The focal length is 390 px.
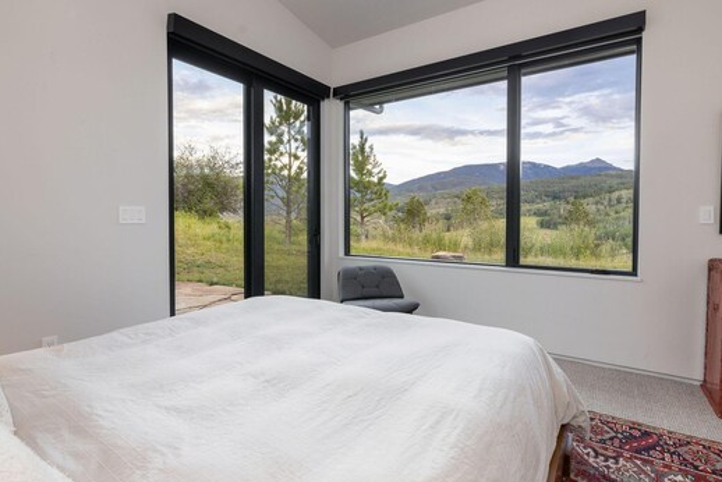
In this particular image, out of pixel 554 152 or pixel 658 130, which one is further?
pixel 554 152

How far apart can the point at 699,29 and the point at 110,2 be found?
398 centimetres

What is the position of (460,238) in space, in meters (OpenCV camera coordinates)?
(0.98, -0.03, 3.83)

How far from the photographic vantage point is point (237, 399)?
3.62 ft

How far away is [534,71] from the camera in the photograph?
3.40 meters

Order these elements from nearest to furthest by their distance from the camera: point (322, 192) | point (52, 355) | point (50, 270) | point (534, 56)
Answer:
1. point (52, 355)
2. point (50, 270)
3. point (534, 56)
4. point (322, 192)

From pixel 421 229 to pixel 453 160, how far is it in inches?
30.2

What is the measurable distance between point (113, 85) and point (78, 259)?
115 centimetres

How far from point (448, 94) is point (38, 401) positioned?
3.87 meters

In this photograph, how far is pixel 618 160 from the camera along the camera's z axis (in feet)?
10.2

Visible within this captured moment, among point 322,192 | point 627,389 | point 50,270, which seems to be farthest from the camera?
point 322,192

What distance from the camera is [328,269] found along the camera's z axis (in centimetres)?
453

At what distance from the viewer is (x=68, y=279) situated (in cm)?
234

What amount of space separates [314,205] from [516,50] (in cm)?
248

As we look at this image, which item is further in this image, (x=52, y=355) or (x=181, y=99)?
(x=181, y=99)

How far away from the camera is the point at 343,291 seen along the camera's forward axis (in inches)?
143

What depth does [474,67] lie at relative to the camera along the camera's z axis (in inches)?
139

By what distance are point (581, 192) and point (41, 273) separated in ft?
12.8

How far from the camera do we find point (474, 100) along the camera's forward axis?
148 inches

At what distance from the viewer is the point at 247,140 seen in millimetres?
3606

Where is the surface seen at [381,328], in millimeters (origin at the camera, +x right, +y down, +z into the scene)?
(93, 401, 1813)

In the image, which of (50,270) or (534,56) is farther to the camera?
(534,56)

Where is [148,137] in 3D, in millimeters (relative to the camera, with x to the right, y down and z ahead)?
(-1509, -740, 2705)
